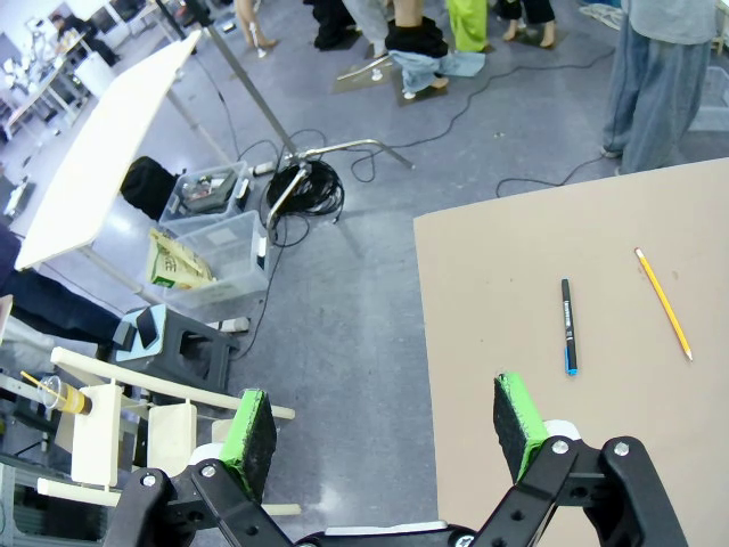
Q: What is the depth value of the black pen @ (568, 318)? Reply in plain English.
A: The estimated depth of the black pen @ (568, 318) from the camera is 1.6 ft.
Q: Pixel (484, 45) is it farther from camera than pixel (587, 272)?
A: yes
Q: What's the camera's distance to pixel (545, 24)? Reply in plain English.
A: Pixel (545, 24) is at a depth of 6.4 ft.
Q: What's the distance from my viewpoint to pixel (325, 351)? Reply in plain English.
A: Pixel (325, 351) lies at roughly 5.2 ft from the camera.
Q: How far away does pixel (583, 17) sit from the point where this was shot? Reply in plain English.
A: The z-distance from the camera to pixel (583, 17) is 6.9 ft.
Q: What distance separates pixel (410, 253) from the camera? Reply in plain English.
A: The z-distance from the camera to pixel (410, 253) is 5.5 ft.
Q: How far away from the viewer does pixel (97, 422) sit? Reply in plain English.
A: From the lens, pixel (97, 422) is about 3.1 ft away.
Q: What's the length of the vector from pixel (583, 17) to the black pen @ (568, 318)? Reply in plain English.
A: The actual distance between pixel (583, 17) and the black pen @ (568, 318) is close to 8.9 ft.
